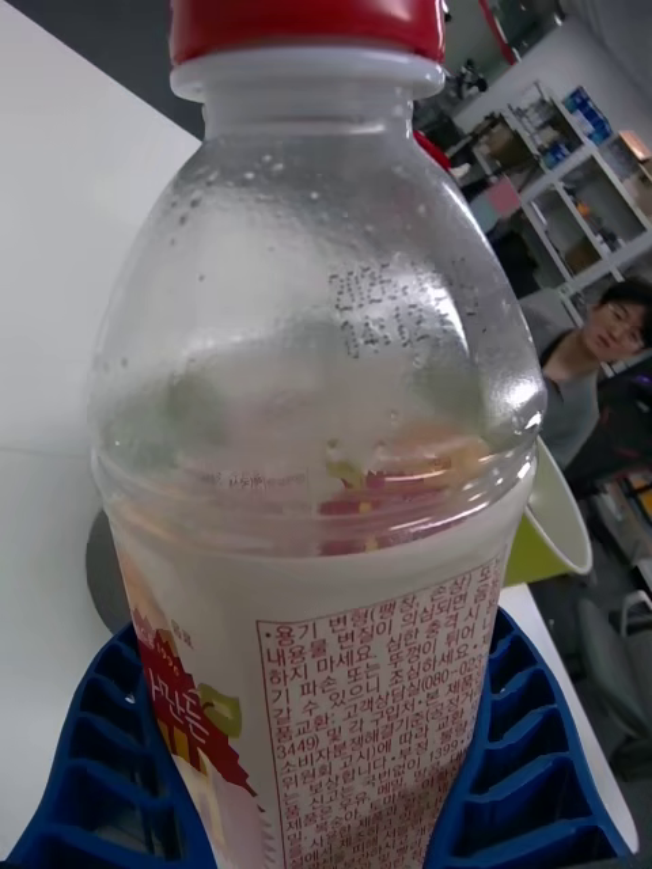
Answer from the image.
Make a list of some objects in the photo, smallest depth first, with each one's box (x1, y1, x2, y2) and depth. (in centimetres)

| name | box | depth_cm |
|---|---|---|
| dark gray round object | [86, 511, 130, 634] | 36.3 |
| green bowl | [504, 439, 592, 585] | 59.0 |
| white shelf | [504, 88, 652, 295] | 433.0 |
| cardboard box | [564, 239, 600, 274] | 441.4 |
| cardboard box | [482, 124, 531, 168] | 456.6 |

